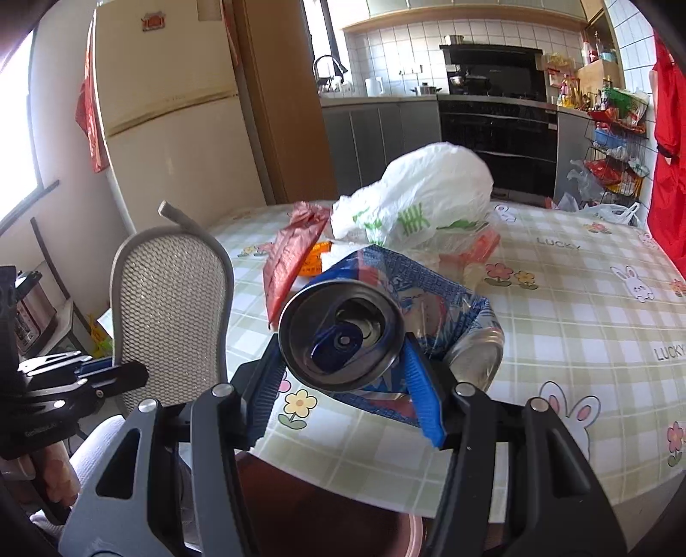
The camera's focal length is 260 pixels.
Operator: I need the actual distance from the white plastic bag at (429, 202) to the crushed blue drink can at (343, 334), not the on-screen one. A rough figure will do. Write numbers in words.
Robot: five inches
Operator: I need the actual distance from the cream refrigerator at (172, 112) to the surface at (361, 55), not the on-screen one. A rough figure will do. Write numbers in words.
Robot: ninety-seven inches
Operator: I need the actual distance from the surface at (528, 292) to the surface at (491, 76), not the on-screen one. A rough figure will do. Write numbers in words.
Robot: ninety inches
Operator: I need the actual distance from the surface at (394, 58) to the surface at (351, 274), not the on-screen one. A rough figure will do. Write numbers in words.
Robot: one hundred twelve inches
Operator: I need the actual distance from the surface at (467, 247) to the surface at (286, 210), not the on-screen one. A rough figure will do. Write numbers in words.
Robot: twenty-one inches
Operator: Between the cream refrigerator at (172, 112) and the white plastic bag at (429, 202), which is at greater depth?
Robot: the cream refrigerator
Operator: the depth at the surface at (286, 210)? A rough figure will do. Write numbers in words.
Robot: twenty-seven inches
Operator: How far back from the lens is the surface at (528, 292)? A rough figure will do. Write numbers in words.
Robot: eleven inches
